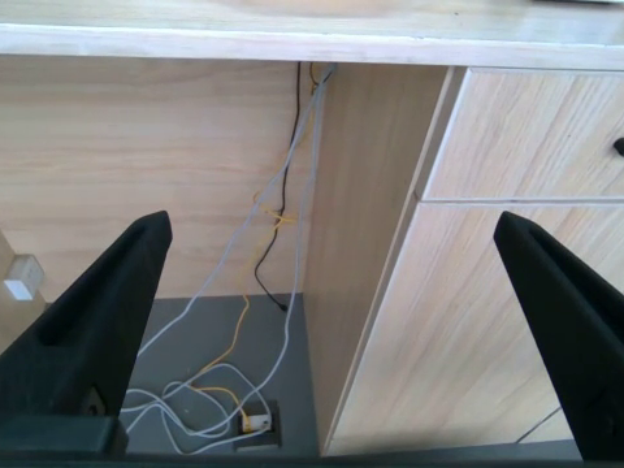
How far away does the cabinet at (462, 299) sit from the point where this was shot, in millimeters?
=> 535 millimeters
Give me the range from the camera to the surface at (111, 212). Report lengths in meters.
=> 0.979 meters
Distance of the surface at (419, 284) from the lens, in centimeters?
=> 50.4 centimeters
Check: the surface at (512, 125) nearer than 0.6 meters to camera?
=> yes
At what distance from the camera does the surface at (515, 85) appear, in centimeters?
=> 33.8 centimeters
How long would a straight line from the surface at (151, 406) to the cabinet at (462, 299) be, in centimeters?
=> 82.4 centimeters
